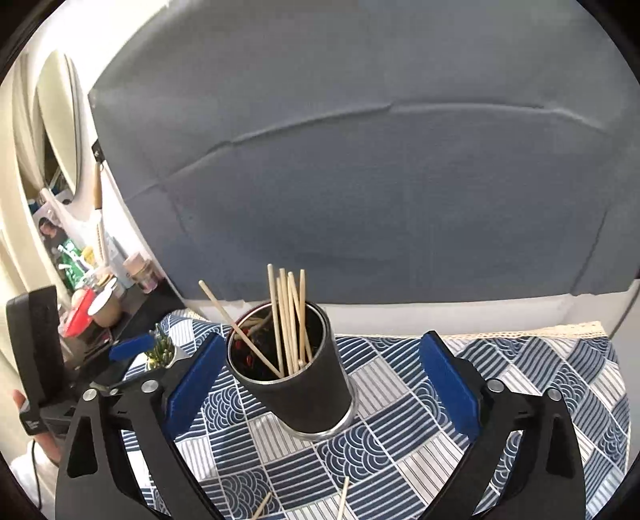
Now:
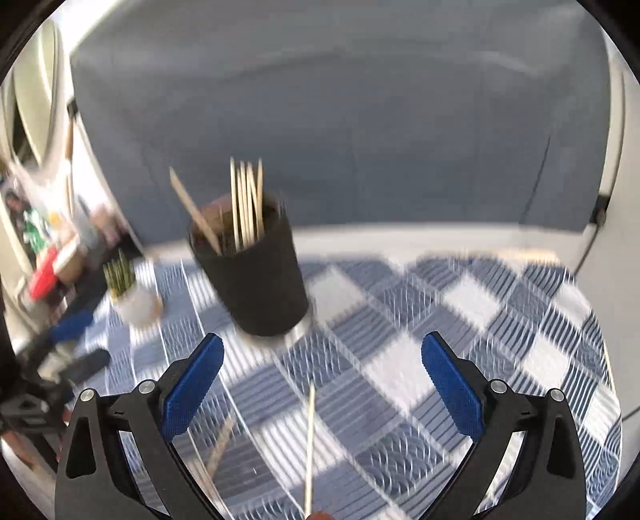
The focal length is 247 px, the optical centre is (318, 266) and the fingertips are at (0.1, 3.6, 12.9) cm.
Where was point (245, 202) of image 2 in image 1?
[286, 311]
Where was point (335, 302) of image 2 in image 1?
[378, 389]
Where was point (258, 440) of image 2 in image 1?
[290, 517]
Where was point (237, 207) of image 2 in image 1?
[277, 315]
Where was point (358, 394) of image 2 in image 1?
[391, 488]
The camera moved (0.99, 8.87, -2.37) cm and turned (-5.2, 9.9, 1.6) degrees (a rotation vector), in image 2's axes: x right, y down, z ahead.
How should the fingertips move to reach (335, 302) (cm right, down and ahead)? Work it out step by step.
In image 1: (378, 389)
Lens distortion: too large to triangulate
Depth by eye ≈ 33.9 cm
Right of the camera ≈ 2.3 cm
Down from the camera ≈ 5.1 cm
Offset = (right, down, depth) - fingertips = (2.3, 5.1, 33.9) - (0.1, 3.6, 12.9) = (2.2, 1.5, 21.0) cm
Would closing now pinch that exact spot? no
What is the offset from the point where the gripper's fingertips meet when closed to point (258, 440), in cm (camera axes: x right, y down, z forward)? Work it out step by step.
In image 1: (290, 517)
Lens distortion: too large to triangulate
Depth by eye ≈ 21.2 cm
Right of the camera ≈ -6.5 cm
Down from the camera ≈ 18.8 cm
Offset = (right, down, depth) - fingertips = (-6.5, 18.8, 21.2) - (0.1, 3.6, 12.9) = (-6.6, 15.2, 8.3) cm
Would closing now pinch that exact spot? no
